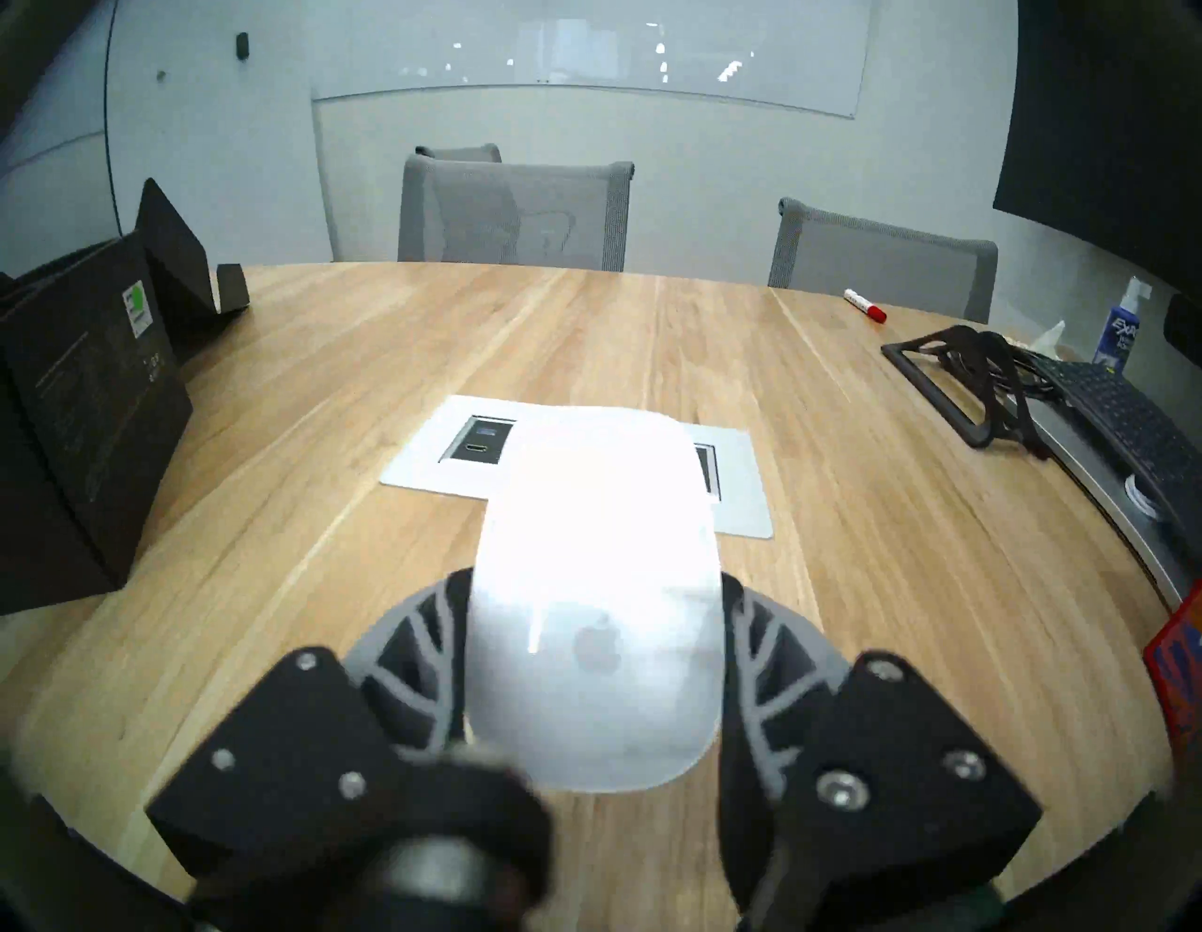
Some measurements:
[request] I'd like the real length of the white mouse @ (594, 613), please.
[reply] ~9.9 cm
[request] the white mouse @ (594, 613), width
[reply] ~5.5 cm
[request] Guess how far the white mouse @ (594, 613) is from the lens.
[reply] ~9.5 cm
